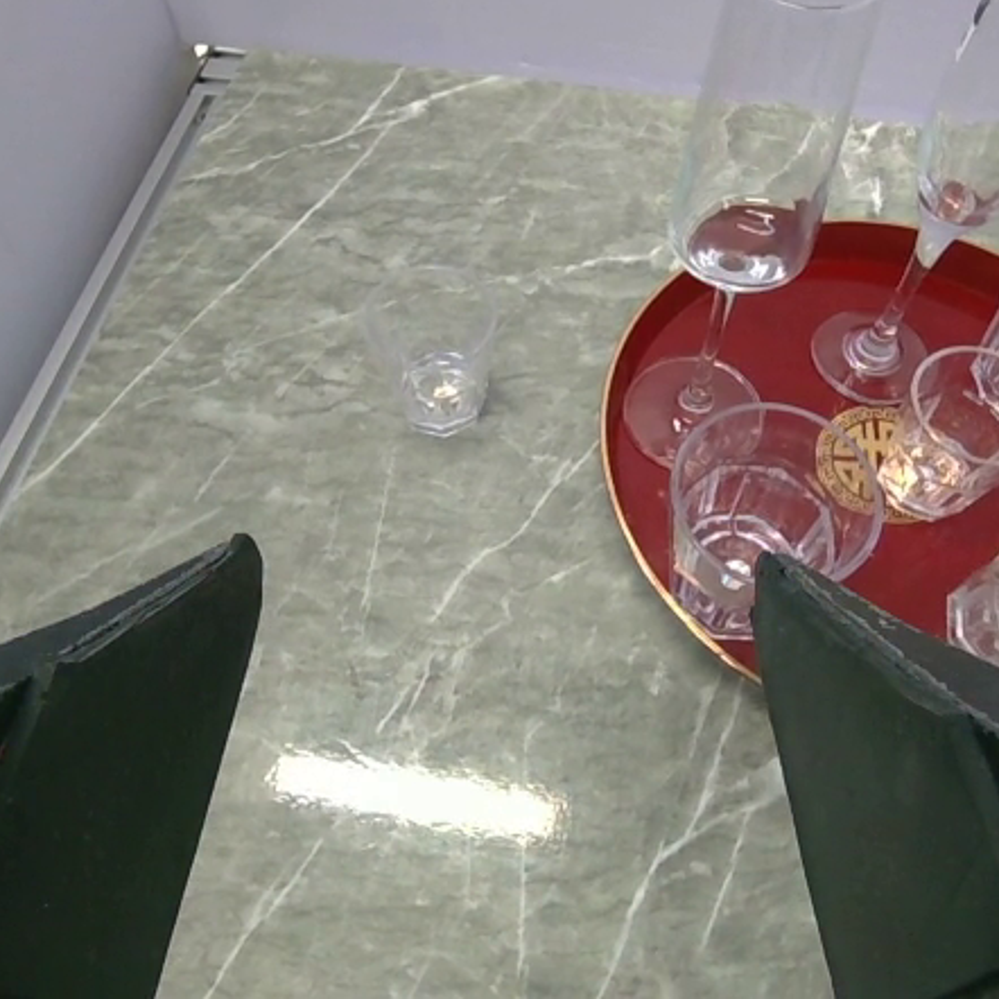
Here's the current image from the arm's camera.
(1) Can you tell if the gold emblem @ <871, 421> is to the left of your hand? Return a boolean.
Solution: False
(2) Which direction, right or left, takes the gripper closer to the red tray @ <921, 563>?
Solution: Right
